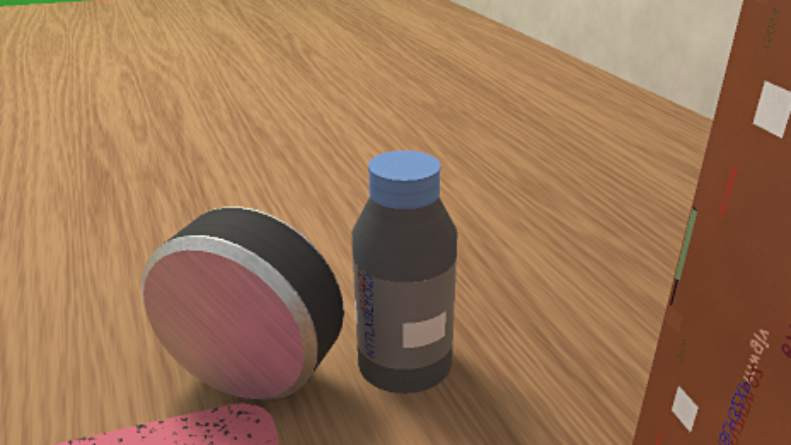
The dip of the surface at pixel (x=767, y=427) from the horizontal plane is 90°.
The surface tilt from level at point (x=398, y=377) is 90°.
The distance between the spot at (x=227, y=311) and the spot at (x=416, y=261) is 8.1 cm.
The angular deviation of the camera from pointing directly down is 61°.
